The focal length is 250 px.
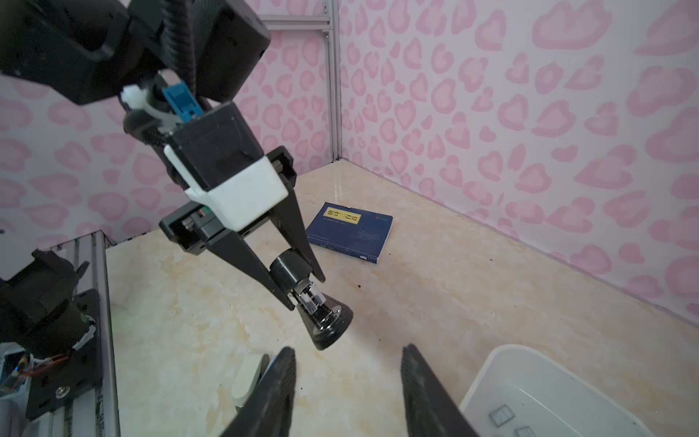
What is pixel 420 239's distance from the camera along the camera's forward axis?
561mm

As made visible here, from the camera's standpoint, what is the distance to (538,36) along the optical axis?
17.14 inches

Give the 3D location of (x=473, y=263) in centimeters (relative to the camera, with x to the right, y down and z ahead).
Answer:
(25.7, 8.6, 50.0)

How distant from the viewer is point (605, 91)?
1.303 ft

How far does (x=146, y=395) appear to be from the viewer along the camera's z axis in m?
0.327

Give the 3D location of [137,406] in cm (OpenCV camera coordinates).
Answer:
(-27.3, 22.9, 31.7)

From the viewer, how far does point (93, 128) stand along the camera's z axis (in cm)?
53.0

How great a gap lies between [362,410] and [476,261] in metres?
0.346

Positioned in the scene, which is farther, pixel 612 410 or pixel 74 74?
pixel 612 410

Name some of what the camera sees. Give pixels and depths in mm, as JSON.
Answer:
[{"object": "small black stapler", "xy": [328, 325], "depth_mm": 178}, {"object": "dark blue book", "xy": [350, 236], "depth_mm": 556}]

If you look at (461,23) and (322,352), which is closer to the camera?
(322,352)

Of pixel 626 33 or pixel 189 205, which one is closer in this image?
pixel 189 205

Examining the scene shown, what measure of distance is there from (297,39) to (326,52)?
102 mm

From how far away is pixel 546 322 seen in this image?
399 millimetres

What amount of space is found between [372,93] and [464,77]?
0.287m

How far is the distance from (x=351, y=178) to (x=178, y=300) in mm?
542

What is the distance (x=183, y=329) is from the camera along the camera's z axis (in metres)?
0.400

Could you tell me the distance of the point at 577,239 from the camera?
1.619 feet
